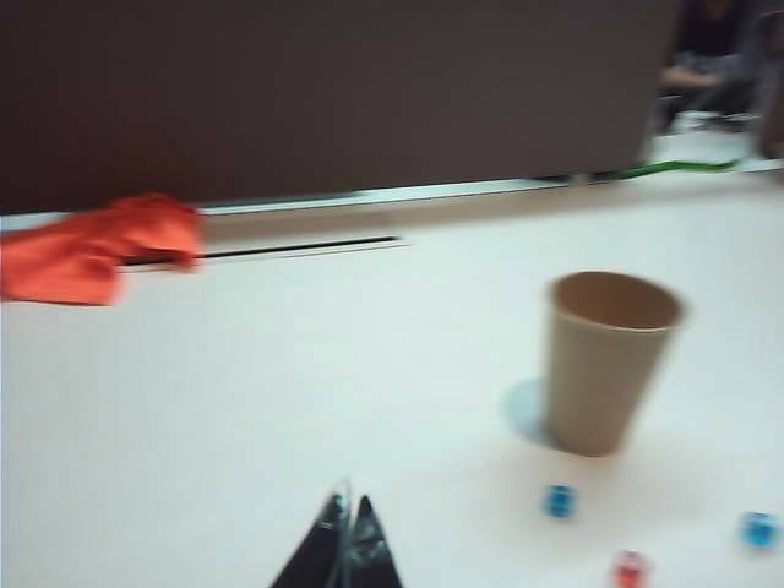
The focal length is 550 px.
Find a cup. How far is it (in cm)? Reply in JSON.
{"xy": [609, 360], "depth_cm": 29.2}
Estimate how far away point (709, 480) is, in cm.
31.7
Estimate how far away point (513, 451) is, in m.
0.335
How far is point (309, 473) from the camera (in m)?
0.316
